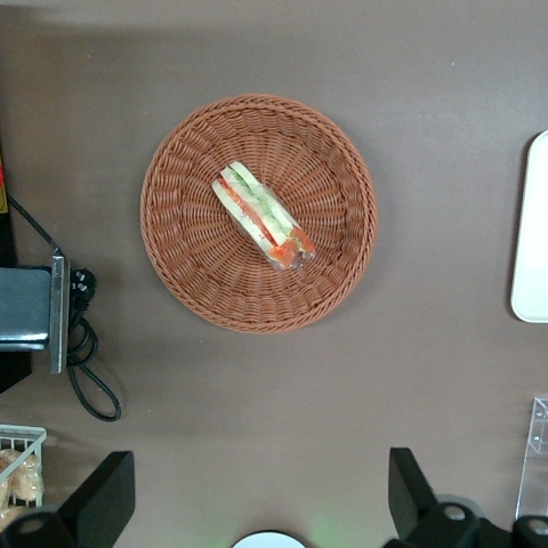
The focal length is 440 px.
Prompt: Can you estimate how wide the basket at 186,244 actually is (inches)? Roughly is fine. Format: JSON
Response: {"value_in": 11}

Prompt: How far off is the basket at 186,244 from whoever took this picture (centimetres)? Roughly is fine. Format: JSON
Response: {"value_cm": 59}

